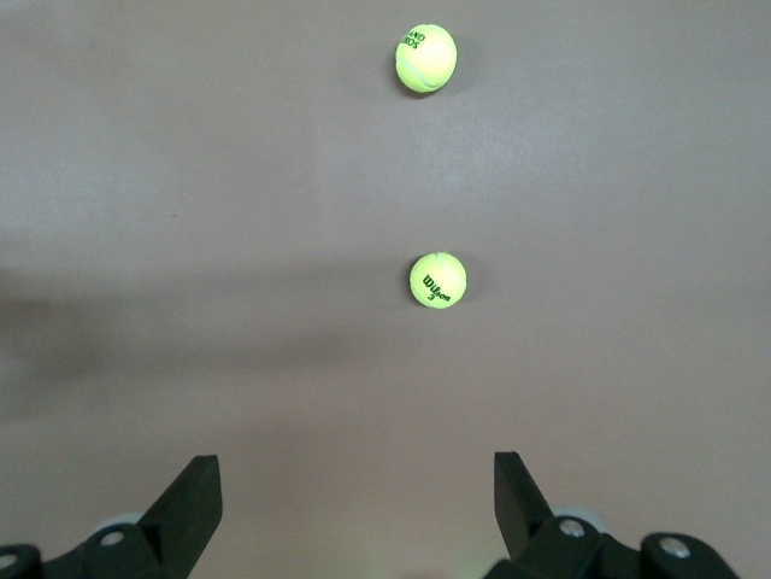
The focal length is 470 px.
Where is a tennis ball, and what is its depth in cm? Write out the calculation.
Location: (427, 54)
Opposite edges: (395, 58), (455, 58)
Apparent span = 455 − 395 = 60 px
Actual span ≈ 6.6 cm
Distance = focal length × actual span ÷ apparent span = 470 × 6.6 ÷ 60 = 51.7 cm
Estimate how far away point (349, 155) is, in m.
0.573
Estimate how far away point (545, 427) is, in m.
0.644
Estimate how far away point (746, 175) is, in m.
0.572
